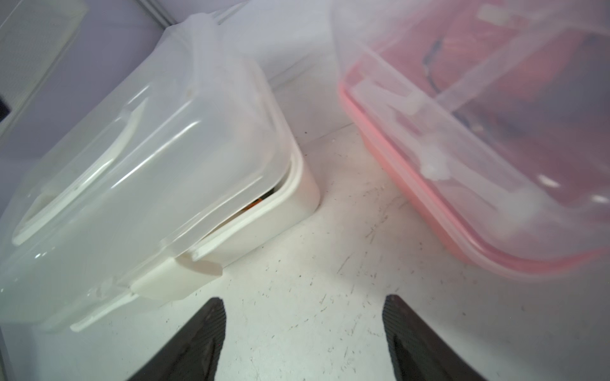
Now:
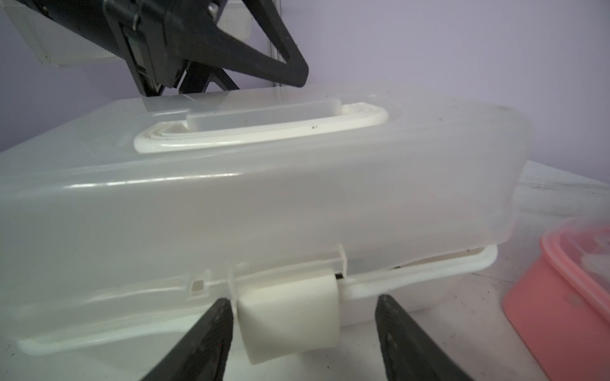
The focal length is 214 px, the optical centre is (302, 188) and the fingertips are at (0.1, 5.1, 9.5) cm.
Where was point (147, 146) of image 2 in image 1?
[18, 239]
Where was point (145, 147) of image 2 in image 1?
[18, 240]
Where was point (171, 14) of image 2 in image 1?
out of view
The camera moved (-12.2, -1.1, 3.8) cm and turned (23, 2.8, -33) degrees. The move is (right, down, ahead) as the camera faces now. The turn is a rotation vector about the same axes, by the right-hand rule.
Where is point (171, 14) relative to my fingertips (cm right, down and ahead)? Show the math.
Same point in image 1: out of view, so can't triangulate
Depth ≈ 10.1 cm
Right of the camera ≈ -6.2 cm
Down from the camera ≈ -7.7 cm
From the fingertips = (right, down, depth) − fingertips = (-6.2, -7.7, 10.1) − (0.1, 5.1, 9.5) = (-6.3, -12.8, 0.6) cm
Would the fingertips close on that exact spot? no
